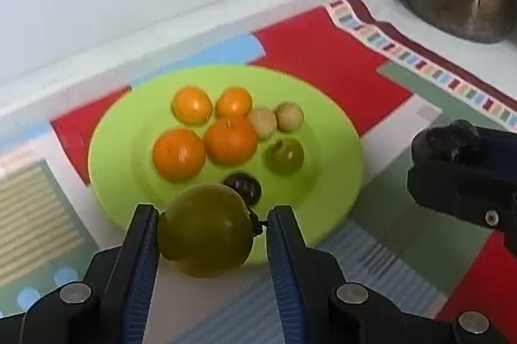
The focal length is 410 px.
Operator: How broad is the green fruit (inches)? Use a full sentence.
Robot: The physical width of the green fruit comes out to 1.0 in.
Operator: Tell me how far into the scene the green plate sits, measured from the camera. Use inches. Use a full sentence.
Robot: In camera coordinates, the green plate has a depth of 11.4 in.
